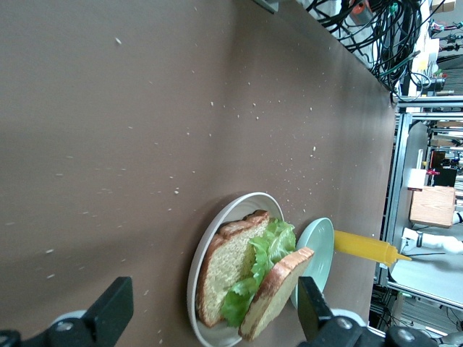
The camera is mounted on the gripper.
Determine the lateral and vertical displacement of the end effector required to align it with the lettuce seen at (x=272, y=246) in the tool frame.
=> 2.5 inches to the right and 2.1 inches down.
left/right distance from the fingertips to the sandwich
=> 1.3 inches to the right.
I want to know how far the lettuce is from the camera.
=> ~15.3 inches.
